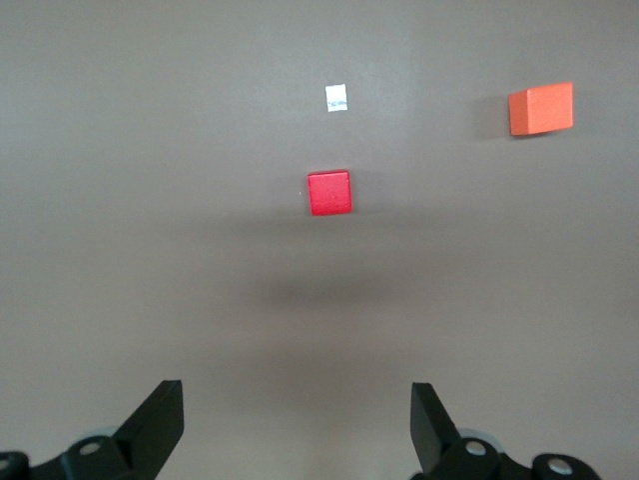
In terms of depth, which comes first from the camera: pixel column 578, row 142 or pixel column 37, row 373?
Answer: Pixel column 578, row 142 is closest.
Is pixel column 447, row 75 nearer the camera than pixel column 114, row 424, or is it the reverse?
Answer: Pixel column 447, row 75 is in front.
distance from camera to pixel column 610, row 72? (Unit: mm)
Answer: Its depth is about 457 millimeters.
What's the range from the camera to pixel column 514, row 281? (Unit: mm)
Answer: Close to 525 millimeters.
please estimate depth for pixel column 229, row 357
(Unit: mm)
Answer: Estimated at 564 millimeters.
